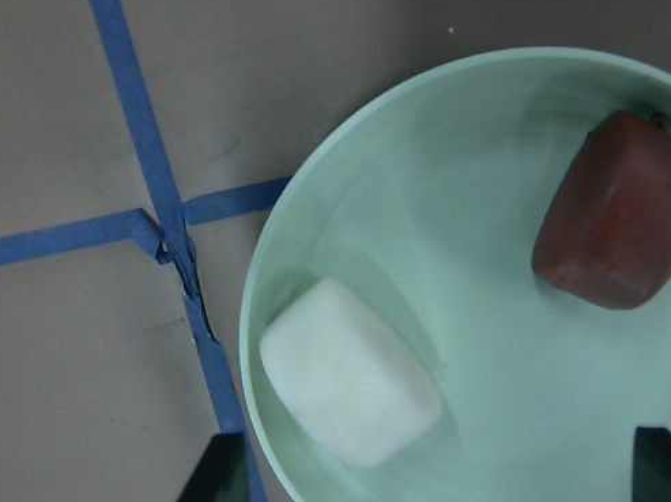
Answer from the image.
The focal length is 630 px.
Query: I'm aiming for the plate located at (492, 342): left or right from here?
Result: right
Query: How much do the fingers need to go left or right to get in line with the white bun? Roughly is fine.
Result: left: 1 in
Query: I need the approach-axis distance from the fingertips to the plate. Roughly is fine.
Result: ~3 in
